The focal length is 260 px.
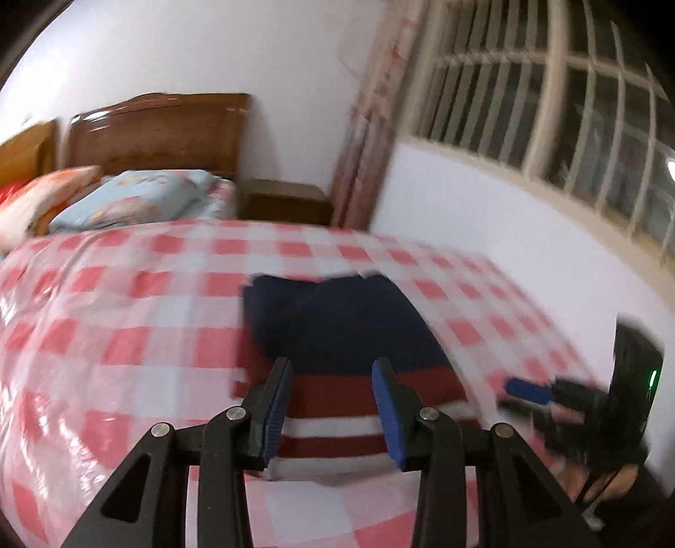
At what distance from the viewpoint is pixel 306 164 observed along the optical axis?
1678 millimetres

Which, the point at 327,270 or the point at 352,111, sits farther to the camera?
the point at 352,111

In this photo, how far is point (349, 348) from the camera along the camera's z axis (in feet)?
0.785

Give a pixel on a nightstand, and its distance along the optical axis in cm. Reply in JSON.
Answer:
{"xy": [287, 202], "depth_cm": 150.4}

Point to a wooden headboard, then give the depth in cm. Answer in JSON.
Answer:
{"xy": [155, 130], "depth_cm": 116.0}

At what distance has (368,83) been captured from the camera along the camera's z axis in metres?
1.191

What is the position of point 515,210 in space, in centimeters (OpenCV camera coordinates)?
(54.6, -24.7, 61.2)

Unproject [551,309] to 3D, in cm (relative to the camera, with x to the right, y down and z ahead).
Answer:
(57.2, 4.5, 50.6)

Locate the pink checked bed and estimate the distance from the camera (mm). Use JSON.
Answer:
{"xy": [126, 320], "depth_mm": 239}

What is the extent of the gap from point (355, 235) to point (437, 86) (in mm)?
1056

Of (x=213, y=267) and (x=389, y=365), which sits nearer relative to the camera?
(x=389, y=365)

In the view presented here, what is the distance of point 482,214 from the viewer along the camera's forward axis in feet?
2.449

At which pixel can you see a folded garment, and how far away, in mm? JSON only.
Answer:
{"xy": [350, 333], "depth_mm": 254}

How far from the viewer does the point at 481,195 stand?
74.0 centimetres

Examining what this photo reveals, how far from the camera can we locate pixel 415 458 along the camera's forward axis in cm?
6.0

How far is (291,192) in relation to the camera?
5.051 ft

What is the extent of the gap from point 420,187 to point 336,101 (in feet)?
3.174

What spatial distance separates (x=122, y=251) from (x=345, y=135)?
168.7 centimetres

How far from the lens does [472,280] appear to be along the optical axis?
0.549 m

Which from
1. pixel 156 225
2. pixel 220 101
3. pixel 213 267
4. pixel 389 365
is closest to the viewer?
pixel 389 365

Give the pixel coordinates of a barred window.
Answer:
(548,96)

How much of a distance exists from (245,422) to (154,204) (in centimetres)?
96.6
